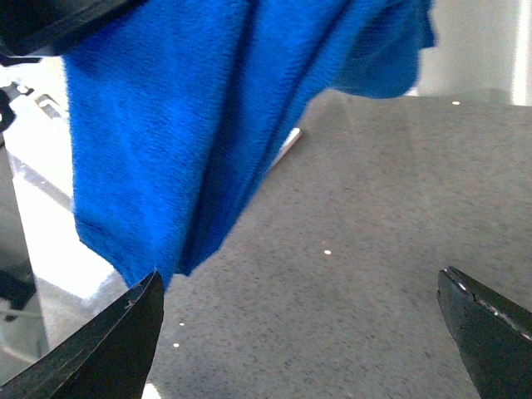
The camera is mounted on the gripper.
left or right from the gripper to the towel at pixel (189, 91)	Left
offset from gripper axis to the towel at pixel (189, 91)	Left: 0.04 m, up: 0.04 m
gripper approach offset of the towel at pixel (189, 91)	0.07 m
